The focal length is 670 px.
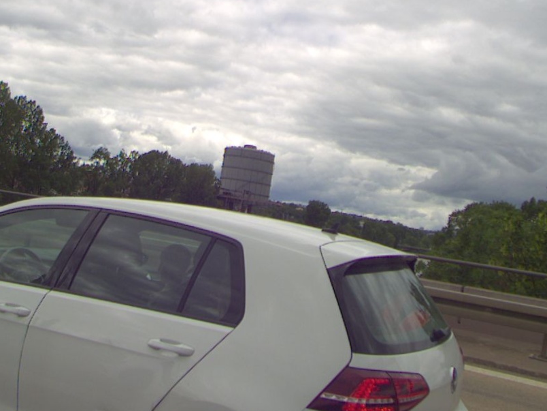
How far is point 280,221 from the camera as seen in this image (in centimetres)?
310

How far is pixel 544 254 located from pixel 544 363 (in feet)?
10.2

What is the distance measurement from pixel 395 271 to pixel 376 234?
606 mm

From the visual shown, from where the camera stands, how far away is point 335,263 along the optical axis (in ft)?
8.89

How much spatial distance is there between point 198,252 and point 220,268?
162 mm

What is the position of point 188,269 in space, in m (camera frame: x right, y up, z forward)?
(-0.38, -0.27, 2.90)

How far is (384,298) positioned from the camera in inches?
102

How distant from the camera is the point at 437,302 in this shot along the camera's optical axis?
2536 millimetres

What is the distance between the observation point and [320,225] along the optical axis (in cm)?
343

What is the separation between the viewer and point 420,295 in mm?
2571

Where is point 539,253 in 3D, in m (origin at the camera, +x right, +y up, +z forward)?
(4.26, -0.75, 11.28)

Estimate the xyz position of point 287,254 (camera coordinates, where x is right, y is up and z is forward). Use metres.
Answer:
(0.05, -0.20, 2.84)

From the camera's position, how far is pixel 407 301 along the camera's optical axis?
2.55 metres

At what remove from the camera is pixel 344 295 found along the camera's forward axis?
2.73 meters

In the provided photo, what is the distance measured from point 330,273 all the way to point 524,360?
6.78 m

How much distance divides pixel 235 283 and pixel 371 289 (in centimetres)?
79

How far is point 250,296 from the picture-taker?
382cm

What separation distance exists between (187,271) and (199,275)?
0.06 metres
